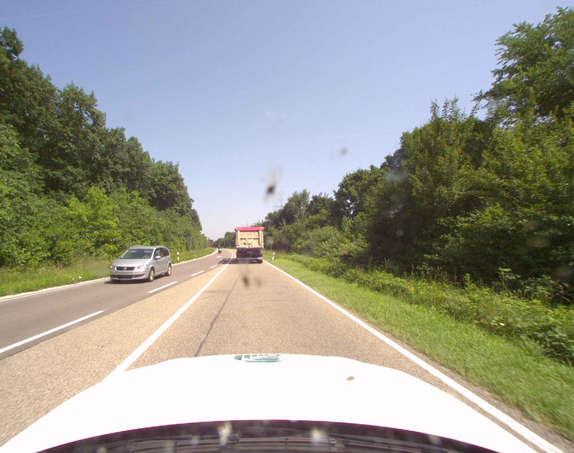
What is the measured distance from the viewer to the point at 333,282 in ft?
40.9

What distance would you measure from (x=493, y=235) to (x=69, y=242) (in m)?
22.4

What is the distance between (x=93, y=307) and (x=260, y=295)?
188 inches

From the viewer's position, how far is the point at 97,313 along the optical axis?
629cm

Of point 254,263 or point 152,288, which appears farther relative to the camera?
point 254,263

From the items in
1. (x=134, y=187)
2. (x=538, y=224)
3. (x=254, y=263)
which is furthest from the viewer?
(x=134, y=187)

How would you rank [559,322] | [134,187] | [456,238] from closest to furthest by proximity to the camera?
[559,322] → [456,238] → [134,187]

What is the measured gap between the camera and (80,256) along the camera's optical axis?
1820 cm

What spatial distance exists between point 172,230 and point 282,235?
863 inches

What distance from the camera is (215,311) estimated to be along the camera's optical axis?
6.78m

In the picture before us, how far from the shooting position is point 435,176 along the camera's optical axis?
14.1m

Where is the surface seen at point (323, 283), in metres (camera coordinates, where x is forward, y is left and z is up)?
(11.36, -1.36, -2.21)

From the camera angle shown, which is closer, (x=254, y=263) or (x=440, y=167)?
(x=440, y=167)

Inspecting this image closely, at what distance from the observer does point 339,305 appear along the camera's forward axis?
25.5 feet

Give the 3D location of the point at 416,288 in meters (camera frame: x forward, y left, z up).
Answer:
(9.15, -3.83, -1.89)

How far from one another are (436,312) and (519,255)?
3696 mm

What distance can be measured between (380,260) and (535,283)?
31.0 ft

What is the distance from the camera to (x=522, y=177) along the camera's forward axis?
989 centimetres

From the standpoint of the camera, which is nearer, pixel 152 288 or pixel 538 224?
pixel 538 224

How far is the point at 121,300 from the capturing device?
312 inches

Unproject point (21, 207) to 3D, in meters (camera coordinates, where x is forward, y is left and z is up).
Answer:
(13.31, 13.62, 0.99)

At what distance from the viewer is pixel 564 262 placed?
7.87 meters

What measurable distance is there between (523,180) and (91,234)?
87.0ft
